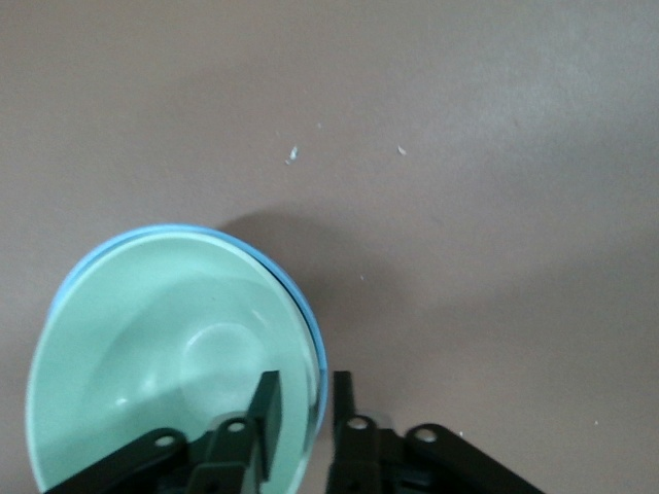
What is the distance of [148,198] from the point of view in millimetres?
224

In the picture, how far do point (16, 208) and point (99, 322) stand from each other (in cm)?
12.1

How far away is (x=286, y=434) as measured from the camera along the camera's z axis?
0.548ft

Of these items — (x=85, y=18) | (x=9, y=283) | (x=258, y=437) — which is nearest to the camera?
(x=258, y=437)

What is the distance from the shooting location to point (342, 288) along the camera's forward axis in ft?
0.707

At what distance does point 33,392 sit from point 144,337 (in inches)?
1.91

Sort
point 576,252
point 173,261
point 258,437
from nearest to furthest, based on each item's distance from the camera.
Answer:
point 258,437 → point 173,261 → point 576,252

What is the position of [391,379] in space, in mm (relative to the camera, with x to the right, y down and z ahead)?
(32, 71, 215)

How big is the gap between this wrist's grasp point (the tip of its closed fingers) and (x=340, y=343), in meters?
0.057

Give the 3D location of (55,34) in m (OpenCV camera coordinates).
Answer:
(-0.156, -0.121, 0.222)

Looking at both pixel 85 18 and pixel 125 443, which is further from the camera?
pixel 85 18

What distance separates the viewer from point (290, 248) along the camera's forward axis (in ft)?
0.712

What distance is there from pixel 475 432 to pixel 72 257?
0.248 meters

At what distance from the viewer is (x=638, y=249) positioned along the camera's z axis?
0.635ft

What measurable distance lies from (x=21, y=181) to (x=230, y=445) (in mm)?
221

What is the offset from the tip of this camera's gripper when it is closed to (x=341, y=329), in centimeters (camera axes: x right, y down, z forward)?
(1.6, -1.6, 5.3)

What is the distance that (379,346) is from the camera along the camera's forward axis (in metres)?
0.215

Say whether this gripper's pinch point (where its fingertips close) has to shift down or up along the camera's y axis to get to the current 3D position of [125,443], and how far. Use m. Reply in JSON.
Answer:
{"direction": "down", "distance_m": 0.029}

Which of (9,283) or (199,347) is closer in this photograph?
(199,347)

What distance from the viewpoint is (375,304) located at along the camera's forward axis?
214 millimetres

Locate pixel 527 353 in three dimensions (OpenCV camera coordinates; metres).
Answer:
(0.101, 0.054, 0.205)

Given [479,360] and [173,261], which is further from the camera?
[479,360]

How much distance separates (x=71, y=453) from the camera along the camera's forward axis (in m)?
0.160

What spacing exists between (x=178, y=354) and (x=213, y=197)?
0.086 metres

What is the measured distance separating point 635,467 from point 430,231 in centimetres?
16.0

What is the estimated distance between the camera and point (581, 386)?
20.2 cm

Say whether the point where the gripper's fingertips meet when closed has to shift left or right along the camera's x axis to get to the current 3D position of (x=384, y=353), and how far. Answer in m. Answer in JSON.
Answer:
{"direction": "right", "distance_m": 0.039}
